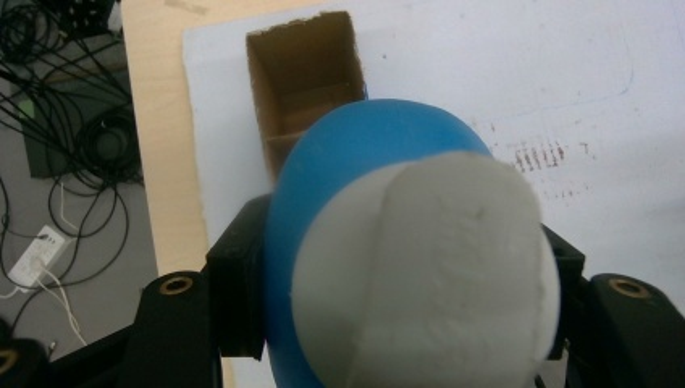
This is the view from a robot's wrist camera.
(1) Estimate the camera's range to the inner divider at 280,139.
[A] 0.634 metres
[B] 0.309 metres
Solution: [B] 0.309 metres
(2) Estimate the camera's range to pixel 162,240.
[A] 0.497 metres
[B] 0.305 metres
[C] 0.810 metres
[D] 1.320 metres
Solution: [A] 0.497 metres
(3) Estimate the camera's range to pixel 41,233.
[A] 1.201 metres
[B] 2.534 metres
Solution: [A] 1.201 metres
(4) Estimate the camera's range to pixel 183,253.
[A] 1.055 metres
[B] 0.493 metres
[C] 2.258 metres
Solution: [B] 0.493 metres
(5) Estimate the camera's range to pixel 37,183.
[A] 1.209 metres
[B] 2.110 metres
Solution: [A] 1.209 metres
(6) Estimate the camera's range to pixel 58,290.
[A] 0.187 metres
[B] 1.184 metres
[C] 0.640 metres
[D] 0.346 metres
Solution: [B] 1.184 metres
